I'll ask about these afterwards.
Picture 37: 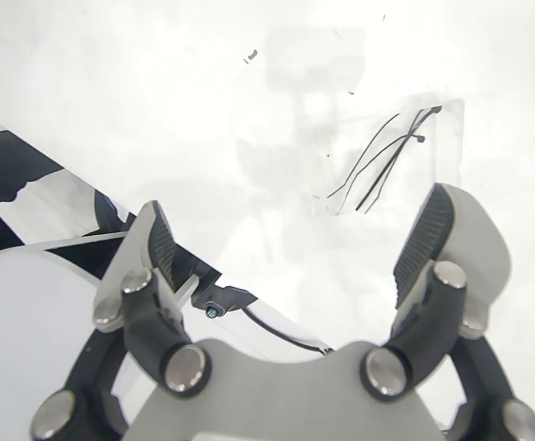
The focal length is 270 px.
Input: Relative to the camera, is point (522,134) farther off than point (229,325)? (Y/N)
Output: N.
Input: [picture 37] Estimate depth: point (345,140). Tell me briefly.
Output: 18.8 centimetres or so.
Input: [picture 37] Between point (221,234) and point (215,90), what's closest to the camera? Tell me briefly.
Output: Looks like point (215,90).
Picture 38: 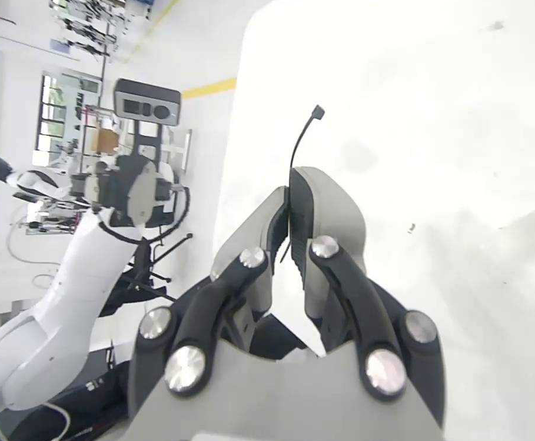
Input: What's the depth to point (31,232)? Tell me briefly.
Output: Roughly 511.6 centimetres.
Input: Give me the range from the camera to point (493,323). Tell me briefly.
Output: Point (493,323) sits about 22.3 centimetres away.
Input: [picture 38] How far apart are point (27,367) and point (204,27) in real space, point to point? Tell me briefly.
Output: They're about 308.4 centimetres apart.
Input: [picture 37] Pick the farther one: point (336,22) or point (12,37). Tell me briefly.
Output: Point (12,37) is more distant.
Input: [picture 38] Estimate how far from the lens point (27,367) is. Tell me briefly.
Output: Its depth is about 43.3 centimetres.
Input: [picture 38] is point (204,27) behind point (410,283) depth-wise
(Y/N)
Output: Y.
